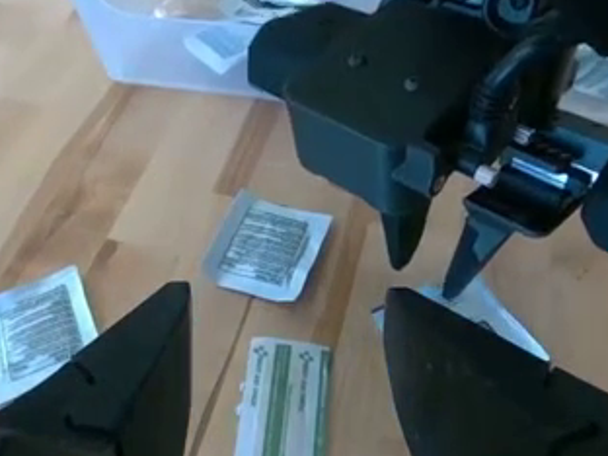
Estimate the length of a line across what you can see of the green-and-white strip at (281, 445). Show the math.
True size ~ 3.5 cm
Edge pixels: (236, 441), (323, 449)
Size in the image = sqrt((323 - 236)**2 + (449 - 441)**2) = 87 px
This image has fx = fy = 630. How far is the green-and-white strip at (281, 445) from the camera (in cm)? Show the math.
Depth = focal length * true size / size in the image = 630 * 3.5 / 87 = 25.3 cm
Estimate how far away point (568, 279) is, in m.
0.29
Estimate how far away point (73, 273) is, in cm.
31.8
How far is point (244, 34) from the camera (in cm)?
36.4
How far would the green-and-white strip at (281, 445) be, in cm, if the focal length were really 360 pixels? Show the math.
Depth = focal length * true size / size in the image = 360 * 3.5 / 87 = 14.5 cm
